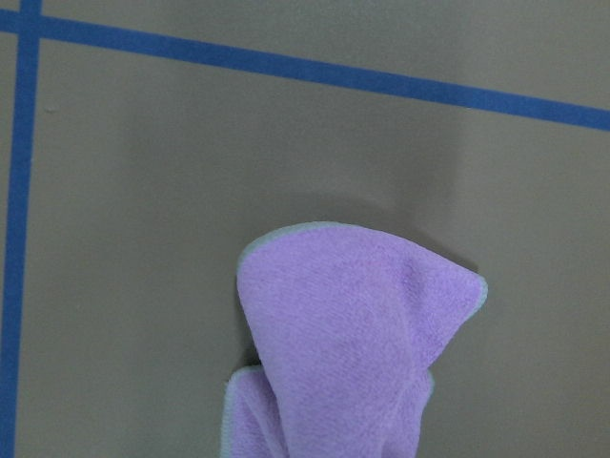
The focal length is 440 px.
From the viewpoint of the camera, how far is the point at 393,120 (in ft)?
0.720

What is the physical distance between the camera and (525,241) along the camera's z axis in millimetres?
234

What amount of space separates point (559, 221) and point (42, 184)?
26.4 centimetres

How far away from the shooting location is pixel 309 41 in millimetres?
211

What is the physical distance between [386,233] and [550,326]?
114 millimetres

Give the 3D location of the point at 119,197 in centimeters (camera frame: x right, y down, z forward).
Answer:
(-9.3, -1.5, 21.9)

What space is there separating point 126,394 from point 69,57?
173 millimetres

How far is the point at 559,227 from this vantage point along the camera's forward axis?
0.765 ft

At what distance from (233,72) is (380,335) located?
13.9cm

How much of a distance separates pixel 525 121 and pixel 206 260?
17.7 centimetres

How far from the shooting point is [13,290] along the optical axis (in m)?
0.225

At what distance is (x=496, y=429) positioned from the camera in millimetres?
252

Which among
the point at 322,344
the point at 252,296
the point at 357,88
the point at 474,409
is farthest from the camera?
the point at 474,409

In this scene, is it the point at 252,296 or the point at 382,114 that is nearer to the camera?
the point at 252,296

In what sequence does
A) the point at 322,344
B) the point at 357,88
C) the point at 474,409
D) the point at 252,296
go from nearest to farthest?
the point at 322,344 → the point at 252,296 → the point at 357,88 → the point at 474,409

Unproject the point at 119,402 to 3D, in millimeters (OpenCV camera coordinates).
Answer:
(-101, 94, 238)

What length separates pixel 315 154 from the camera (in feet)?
0.723

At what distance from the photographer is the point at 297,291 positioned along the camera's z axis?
182 millimetres

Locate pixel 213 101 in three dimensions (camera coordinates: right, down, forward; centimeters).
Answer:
(-4.5, -6.1, 21.4)

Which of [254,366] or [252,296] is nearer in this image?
[252,296]

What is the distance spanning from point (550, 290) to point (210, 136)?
19.7cm

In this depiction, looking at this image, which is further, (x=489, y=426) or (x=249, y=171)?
(x=489, y=426)

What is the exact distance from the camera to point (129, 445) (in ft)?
0.796
